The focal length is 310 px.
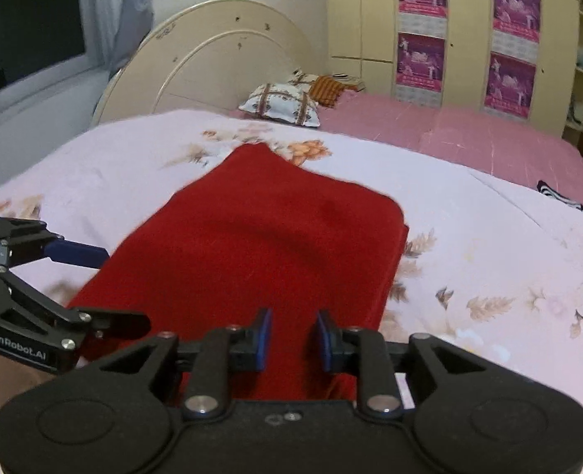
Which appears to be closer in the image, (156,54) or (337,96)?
(156,54)

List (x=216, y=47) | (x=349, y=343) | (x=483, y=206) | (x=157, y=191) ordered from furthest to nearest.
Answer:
(x=216, y=47) > (x=157, y=191) > (x=483, y=206) > (x=349, y=343)

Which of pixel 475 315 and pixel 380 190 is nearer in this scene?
pixel 475 315

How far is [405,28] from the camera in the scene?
1882mm

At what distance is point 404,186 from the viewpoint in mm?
368

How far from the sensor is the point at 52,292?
252 mm

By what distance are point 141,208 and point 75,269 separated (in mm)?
117

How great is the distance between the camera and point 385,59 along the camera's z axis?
212.8 centimetres

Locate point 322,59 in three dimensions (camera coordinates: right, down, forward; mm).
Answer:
(247, -1467, 2249)

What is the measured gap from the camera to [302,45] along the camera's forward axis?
1889 millimetres

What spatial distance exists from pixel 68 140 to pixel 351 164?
3.640ft

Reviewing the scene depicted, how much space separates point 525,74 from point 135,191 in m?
2.57

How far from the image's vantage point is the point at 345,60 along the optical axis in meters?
2.30

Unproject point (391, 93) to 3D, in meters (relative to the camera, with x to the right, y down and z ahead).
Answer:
(0.825, -1.205, 2.288)

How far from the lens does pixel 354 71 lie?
232.6 cm

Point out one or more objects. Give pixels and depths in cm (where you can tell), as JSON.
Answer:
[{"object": "cream headboard", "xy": [211, 57], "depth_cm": 130.2}, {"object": "flowered white bedsheet", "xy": [488, 252], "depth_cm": 26.3}, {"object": "patterned pillow", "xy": [279, 103], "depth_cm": 132.4}, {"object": "red cloth", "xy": [269, 252]}, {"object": "pink sheet", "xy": [488, 144], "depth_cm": 106.8}]

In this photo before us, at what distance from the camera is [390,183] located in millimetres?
374

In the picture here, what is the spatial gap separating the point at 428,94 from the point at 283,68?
1193 mm
